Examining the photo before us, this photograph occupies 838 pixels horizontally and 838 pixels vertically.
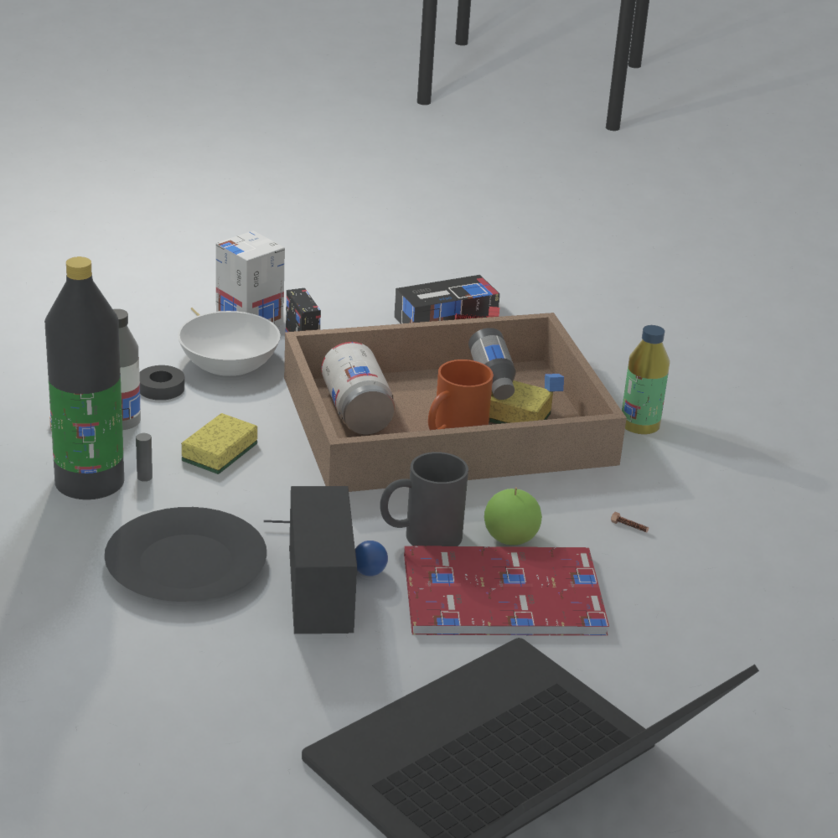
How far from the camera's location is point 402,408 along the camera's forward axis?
2380mm

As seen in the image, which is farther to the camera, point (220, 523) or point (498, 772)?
point (220, 523)

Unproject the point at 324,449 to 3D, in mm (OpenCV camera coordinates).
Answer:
(-121, 39, 2192)

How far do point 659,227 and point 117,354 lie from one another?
3.946ft

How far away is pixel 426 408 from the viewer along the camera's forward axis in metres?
2.38

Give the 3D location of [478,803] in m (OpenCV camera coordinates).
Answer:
(0.060, 0.386, 1.711)

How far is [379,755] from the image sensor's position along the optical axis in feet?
5.79

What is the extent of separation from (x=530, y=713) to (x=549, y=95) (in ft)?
6.31

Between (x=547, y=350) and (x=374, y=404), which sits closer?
(x=374, y=404)

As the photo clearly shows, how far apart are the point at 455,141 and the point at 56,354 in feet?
4.49

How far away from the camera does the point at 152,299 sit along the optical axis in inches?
103.17

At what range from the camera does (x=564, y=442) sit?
2247mm

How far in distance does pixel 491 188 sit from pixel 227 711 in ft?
4.82

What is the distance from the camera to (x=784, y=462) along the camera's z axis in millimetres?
2323

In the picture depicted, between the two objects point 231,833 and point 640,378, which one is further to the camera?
point 640,378

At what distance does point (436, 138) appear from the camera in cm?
324.6

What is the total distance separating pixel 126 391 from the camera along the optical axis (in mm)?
2267
